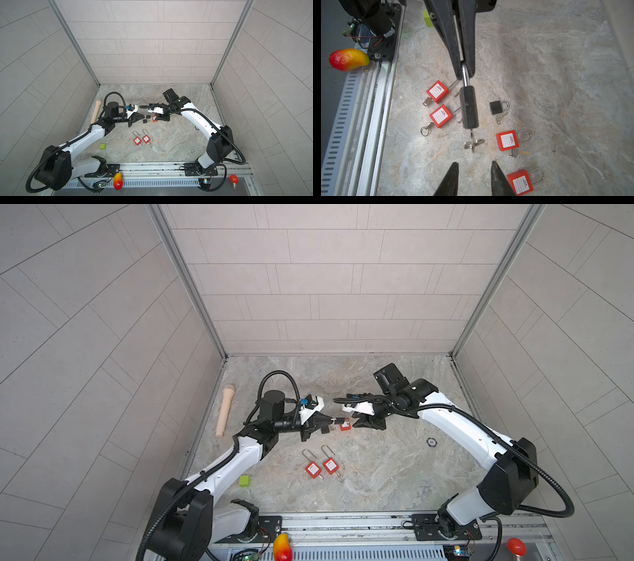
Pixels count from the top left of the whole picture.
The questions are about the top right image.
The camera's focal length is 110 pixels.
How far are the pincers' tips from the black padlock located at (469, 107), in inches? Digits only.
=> 2.1
